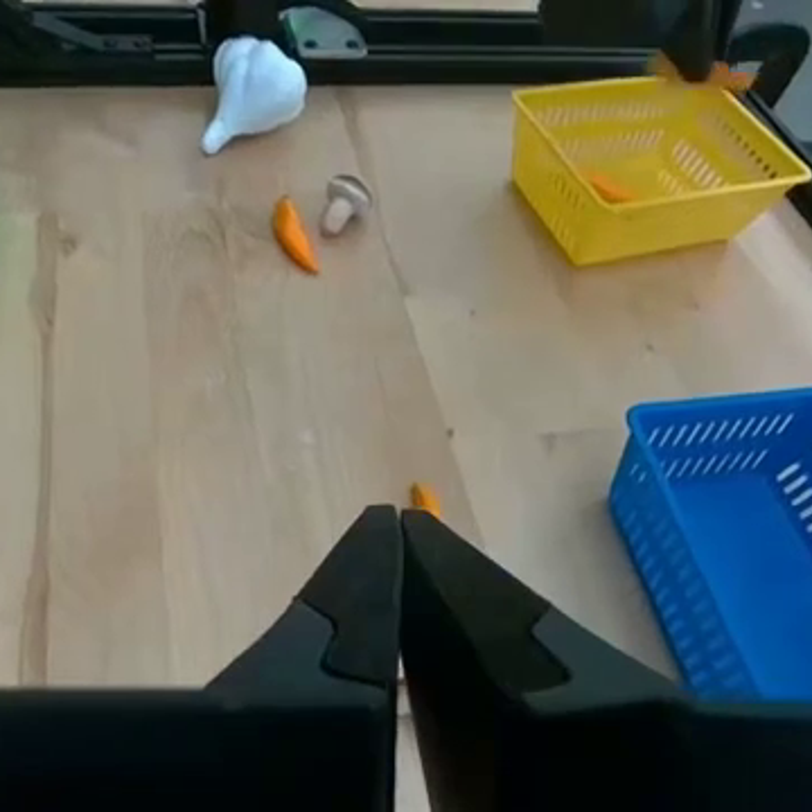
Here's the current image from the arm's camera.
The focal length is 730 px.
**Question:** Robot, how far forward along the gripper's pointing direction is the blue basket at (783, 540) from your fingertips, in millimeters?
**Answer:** 205 millimeters

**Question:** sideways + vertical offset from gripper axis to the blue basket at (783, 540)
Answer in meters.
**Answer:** Right by 0.202 meters, down by 0.123 meters

